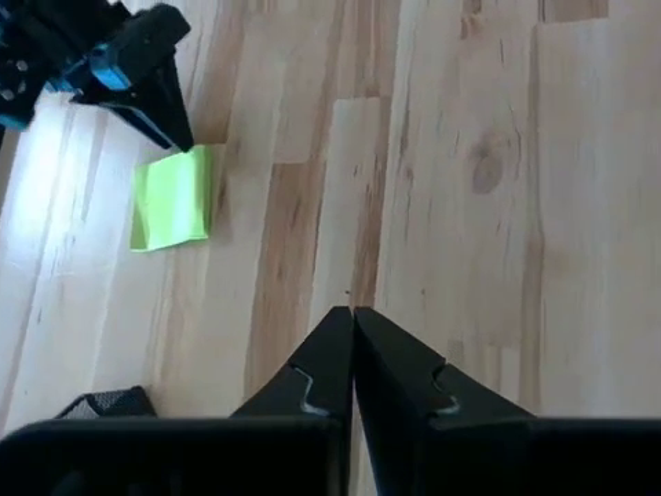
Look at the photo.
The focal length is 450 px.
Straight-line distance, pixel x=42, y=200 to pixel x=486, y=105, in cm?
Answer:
39.7
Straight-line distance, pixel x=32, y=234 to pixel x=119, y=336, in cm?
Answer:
15.0
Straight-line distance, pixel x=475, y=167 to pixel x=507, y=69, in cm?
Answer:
7.0
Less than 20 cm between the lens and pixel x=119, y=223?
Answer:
no
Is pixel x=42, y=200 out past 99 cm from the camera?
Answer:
no
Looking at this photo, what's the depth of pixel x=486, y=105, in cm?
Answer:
29.6
